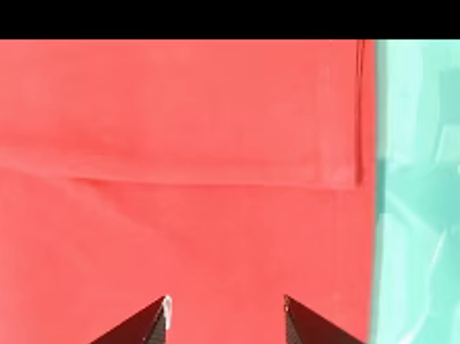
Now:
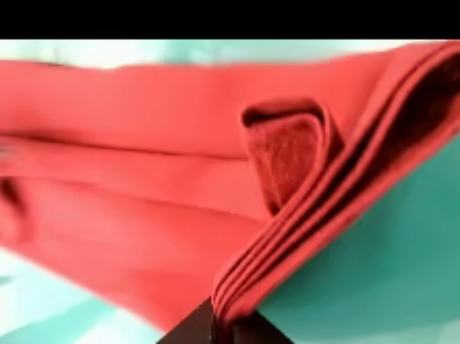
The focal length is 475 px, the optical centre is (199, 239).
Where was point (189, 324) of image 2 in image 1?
on the gripper
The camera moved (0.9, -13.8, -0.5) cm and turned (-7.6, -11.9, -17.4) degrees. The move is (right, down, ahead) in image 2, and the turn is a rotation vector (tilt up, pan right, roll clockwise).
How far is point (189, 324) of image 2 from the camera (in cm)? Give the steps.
Match in image 1: it moves with the camera, so can't triangulate
Depth ≈ 14.1 cm
